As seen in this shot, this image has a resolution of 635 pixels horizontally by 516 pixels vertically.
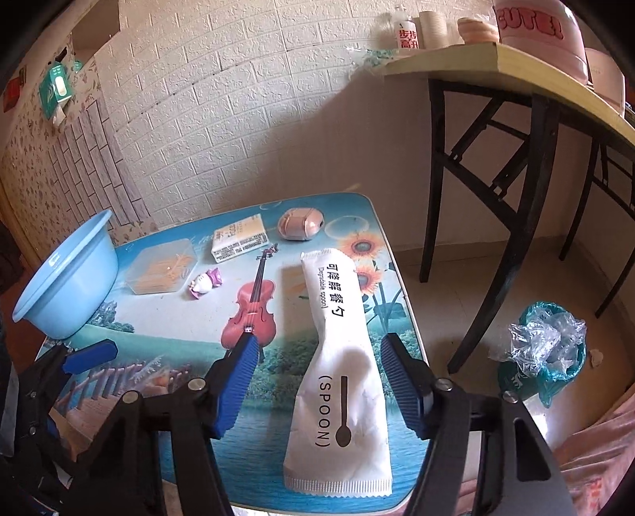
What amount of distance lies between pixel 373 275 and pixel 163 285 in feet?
0.738

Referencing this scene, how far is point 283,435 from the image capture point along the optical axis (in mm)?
115

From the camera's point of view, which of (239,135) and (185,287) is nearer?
(185,287)

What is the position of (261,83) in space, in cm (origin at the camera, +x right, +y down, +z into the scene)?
(-16.1, -53.5, 52.1)

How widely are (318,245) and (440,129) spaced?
0.531 meters

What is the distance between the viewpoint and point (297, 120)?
1.985 ft

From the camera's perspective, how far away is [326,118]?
1.970 ft

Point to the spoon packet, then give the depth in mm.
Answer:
[341, 369], 124 mm

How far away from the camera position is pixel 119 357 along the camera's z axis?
0.171 meters

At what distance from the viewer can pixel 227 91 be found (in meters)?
0.528

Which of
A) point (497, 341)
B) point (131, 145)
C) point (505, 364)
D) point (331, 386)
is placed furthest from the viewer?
point (131, 145)

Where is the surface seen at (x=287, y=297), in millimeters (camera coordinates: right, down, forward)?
(-25, 20, 199)

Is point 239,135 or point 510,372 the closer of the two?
point 510,372

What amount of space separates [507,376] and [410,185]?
0.669 m

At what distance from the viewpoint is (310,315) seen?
0.594 ft

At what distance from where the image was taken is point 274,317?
0.607 ft

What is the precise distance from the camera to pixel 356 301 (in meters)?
0.163

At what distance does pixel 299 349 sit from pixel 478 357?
0.716 metres
